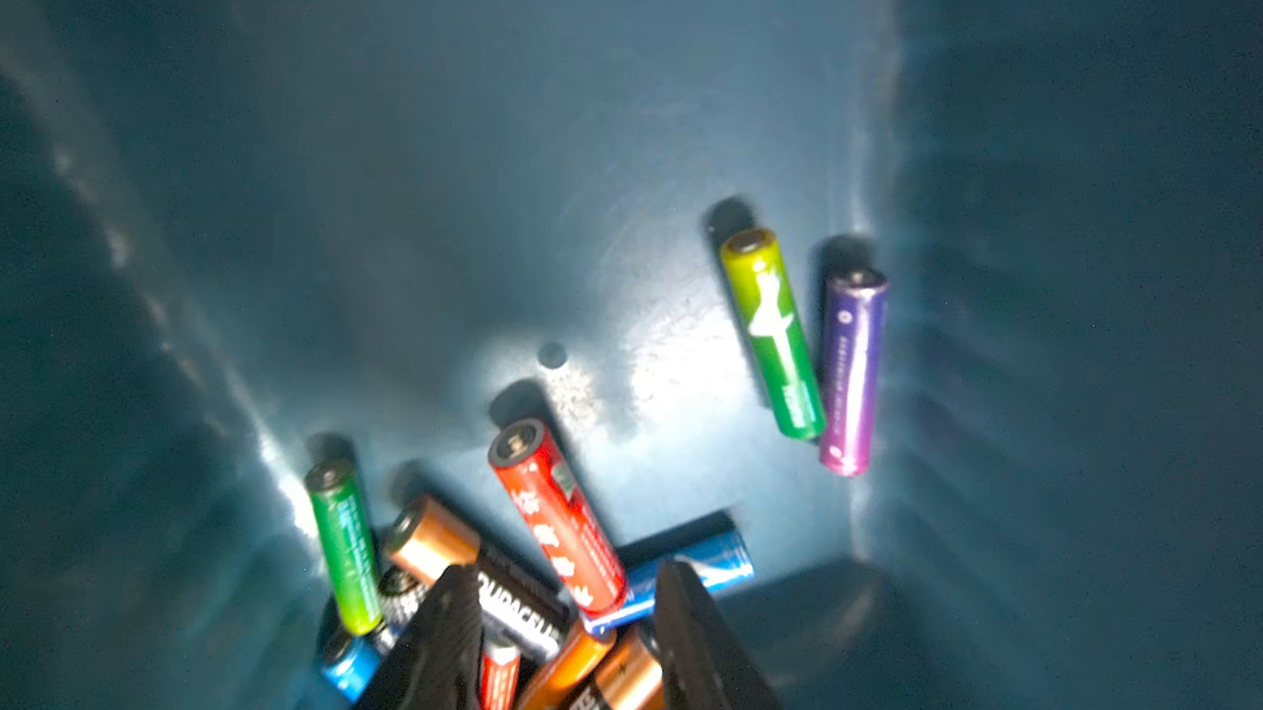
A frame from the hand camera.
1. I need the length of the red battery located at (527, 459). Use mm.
49 mm
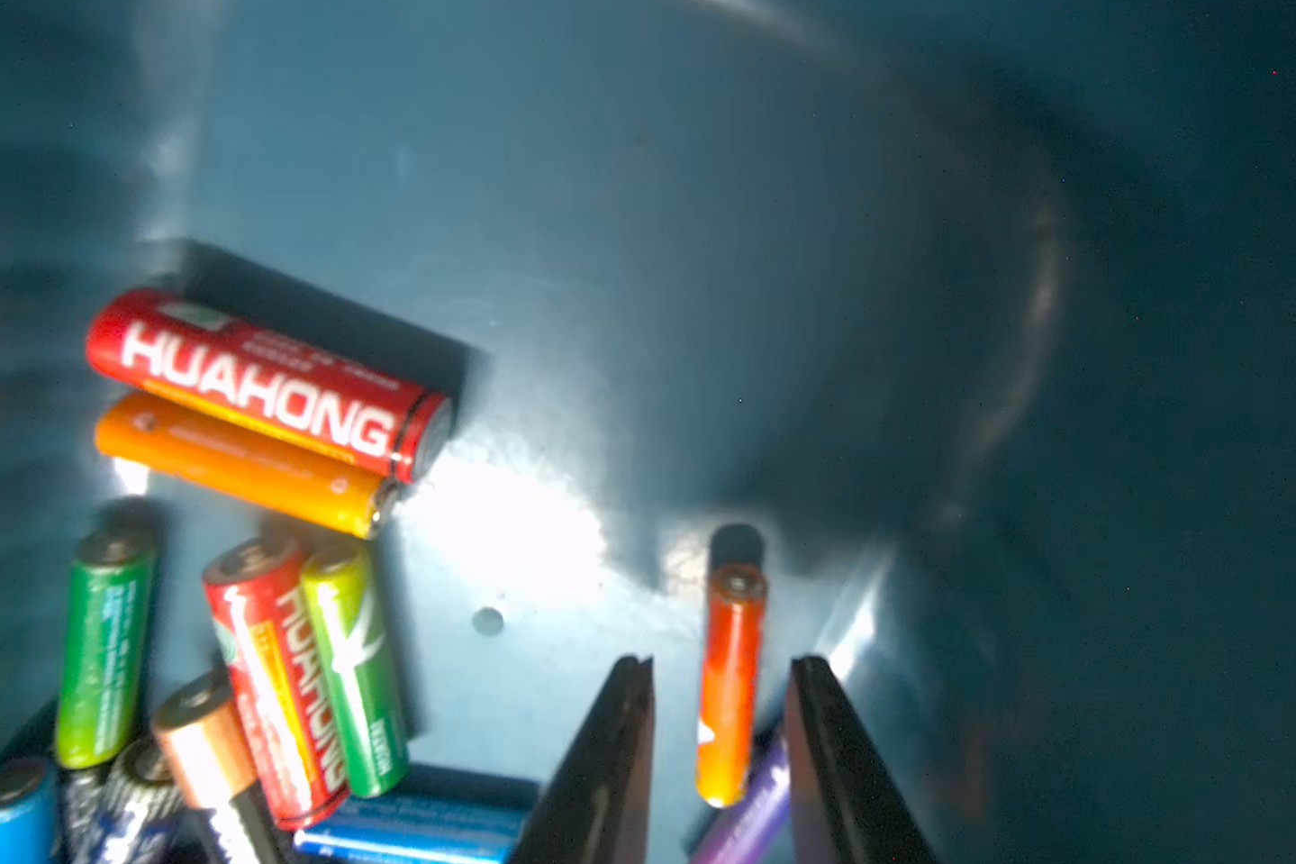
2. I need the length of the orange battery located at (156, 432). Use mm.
45 mm
